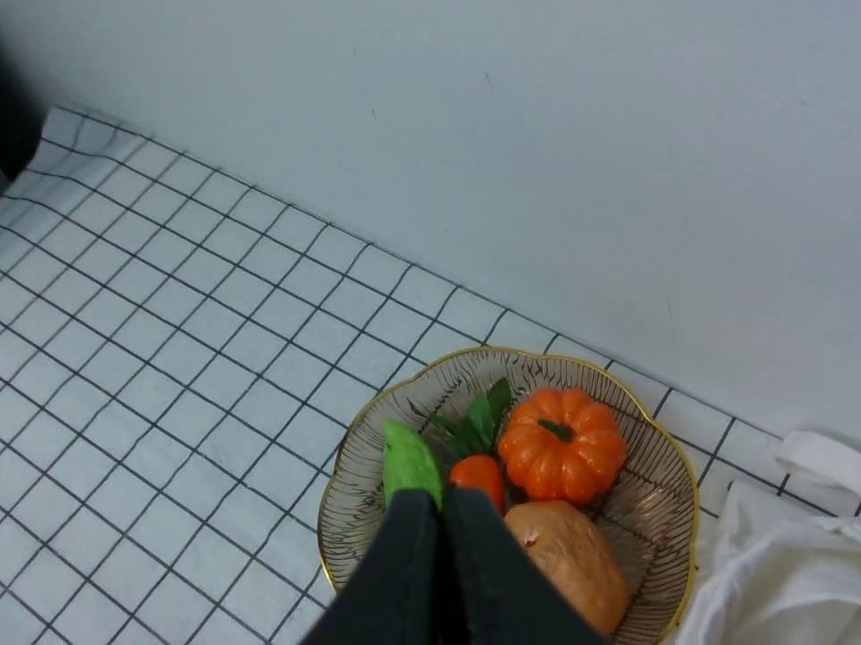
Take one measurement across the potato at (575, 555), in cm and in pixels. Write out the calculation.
Physical size: about 8.5 cm
Opposite edges: (529, 502), (624, 613)
Size in pixels = sqrt((624 - 529)^2 + (613 - 502)^2) = 146 px
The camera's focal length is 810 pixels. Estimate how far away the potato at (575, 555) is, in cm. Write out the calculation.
Distance from the camera = focal length * physical size / size in pixels = 810 * 8.5 / 146 = 47.2 cm
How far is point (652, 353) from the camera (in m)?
0.563
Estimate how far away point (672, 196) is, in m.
0.413
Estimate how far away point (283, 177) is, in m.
0.711
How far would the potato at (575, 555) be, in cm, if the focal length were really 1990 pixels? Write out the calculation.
Distance from the camera = focal length * physical size / size in pixels = 1990 * 8.5 / 146 = 115.9 cm
